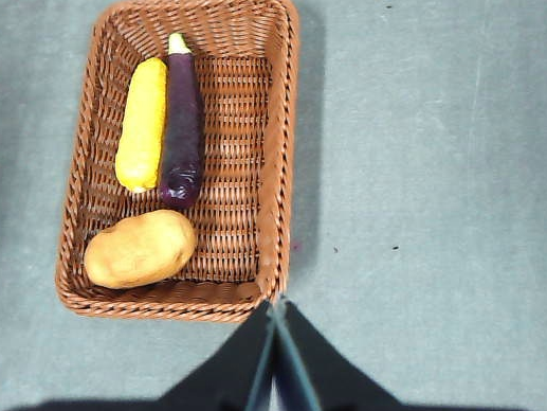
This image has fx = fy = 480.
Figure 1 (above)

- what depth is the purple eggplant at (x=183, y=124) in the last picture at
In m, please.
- 0.430 m.
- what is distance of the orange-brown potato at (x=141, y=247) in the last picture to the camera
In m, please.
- 0.386 m.
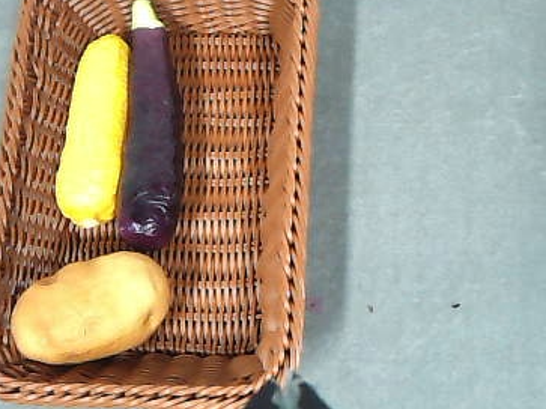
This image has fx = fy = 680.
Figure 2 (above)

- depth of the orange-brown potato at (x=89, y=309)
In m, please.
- 0.383 m.
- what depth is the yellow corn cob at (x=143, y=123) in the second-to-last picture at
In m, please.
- 0.434 m.
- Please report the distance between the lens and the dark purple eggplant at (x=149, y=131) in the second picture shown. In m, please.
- 0.433 m.
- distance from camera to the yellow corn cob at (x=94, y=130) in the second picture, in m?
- 0.437 m.
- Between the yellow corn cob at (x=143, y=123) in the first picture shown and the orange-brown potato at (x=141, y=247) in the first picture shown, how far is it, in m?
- 0.118 m.
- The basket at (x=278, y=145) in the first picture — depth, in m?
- 0.402 m.
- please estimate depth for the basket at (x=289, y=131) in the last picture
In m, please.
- 0.410 m.
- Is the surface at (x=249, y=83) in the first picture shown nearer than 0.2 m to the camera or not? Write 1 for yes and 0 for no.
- 0
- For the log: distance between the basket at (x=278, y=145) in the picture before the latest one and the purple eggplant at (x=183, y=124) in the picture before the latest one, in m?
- 0.092 m.
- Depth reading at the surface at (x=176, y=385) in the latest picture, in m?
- 0.368 m.
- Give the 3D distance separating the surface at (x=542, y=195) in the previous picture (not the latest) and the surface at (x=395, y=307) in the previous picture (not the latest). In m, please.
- 0.163 m.
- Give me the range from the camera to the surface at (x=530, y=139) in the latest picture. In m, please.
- 0.445 m.
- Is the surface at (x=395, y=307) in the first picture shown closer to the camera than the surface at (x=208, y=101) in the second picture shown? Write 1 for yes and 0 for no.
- 1
